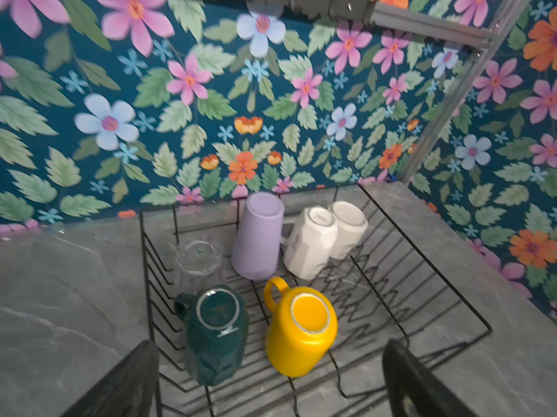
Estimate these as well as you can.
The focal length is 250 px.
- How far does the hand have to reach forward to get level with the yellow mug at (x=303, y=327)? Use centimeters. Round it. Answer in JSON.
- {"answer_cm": 15}
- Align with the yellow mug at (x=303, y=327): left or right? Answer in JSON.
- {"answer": "right"}
